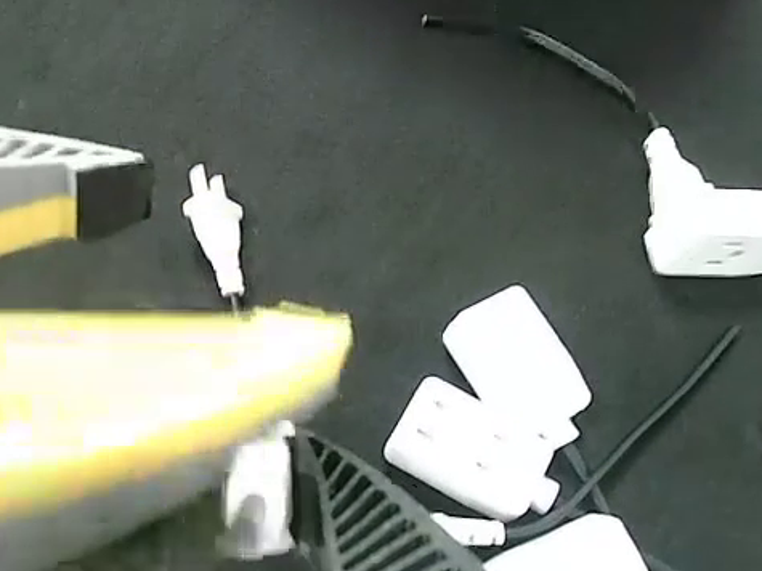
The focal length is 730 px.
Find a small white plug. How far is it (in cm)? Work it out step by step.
Pixel: (212, 212)
Edge pixels: (197, 239), (241, 219)
Size in pixels = sqrt((241 - 197)^2 + (239 - 219)^2) = 48 px
Physical size: about 1.9 cm
Distance from the camera = focal length * physical size / size in pixels = 730 * 1.9 / 48 = 28.9 cm
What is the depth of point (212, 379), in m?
0.09
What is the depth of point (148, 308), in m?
0.28
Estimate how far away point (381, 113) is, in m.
0.32
